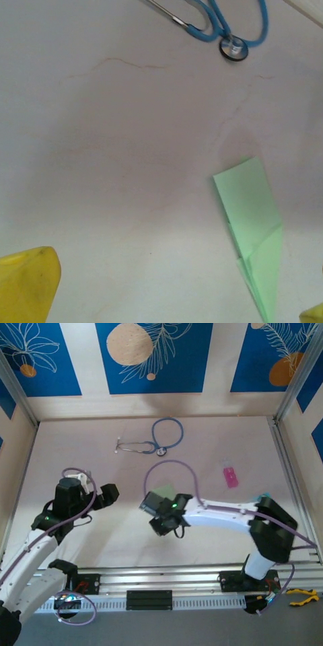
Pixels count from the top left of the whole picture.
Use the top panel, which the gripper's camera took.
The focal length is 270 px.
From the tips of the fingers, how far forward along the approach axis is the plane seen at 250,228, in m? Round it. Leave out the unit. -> 0.19
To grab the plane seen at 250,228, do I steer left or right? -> right
